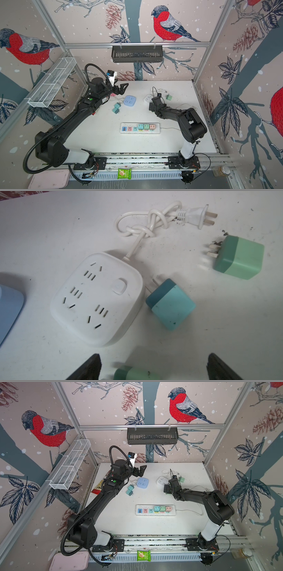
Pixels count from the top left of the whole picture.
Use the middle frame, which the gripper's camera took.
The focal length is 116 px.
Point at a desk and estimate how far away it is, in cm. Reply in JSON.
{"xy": [240, 334], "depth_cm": 13.6}
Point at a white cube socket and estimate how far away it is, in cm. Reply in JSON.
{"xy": [96, 298], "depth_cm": 13.5}
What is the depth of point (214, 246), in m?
0.159
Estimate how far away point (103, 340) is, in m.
0.120
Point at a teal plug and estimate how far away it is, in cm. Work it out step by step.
Position in the image: (169, 304)
Endpoints: (155, 289), (184, 319)
Size in the image = √((184 − 155)² + (319 − 289)²) = 42 px
Actual size ≈ 4.4 cm
Depth = focal length × actual size ÷ size in the image = 116 × 4.4 ÷ 42 = 12.2 cm
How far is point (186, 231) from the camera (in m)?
0.192
